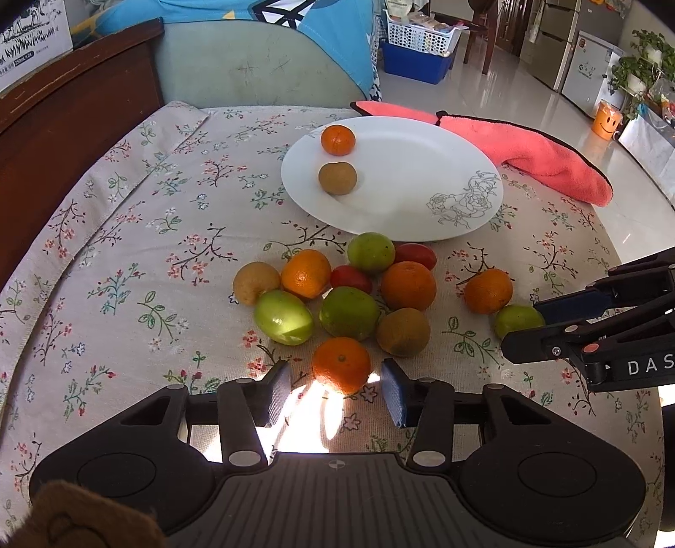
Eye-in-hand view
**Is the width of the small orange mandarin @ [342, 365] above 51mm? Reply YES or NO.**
NO

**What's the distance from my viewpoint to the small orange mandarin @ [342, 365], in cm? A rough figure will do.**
It's 15cm away.

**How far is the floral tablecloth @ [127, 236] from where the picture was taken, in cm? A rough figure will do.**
That's 23cm.

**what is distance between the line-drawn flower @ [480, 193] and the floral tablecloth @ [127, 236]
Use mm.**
Best guess: 318mm.

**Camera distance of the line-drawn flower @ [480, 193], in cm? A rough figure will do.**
Looks like 25cm.

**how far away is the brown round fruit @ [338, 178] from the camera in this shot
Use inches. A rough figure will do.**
Approximately 10in.

